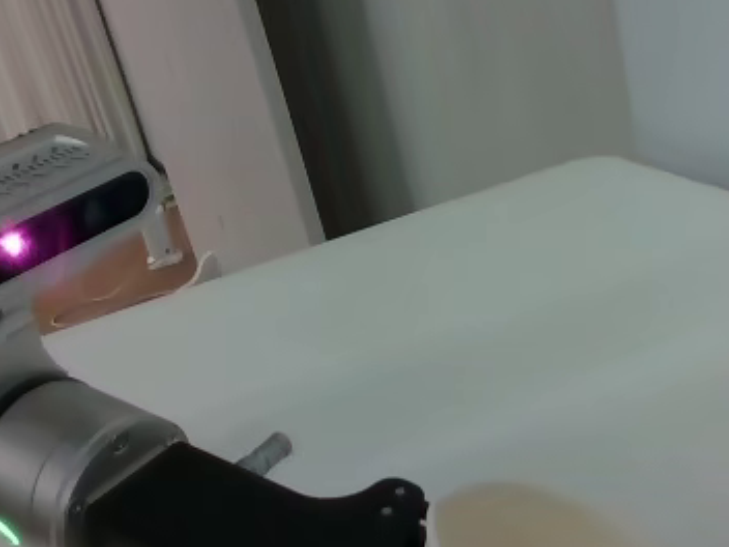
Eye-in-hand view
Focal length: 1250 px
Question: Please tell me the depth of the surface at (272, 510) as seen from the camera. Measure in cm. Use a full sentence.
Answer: In this image, the depth of the surface at (272, 510) is roughly 38.8 cm.

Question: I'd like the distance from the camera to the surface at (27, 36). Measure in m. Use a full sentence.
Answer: Along the camera's viewing axis, the surface at (27, 36) is 2.989 m out.

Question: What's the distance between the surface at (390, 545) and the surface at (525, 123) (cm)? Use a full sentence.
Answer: The Euclidean distance from the surface at (390, 545) to the surface at (525, 123) measures 97.8 cm.

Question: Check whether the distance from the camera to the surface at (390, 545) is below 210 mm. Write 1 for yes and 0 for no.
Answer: 0

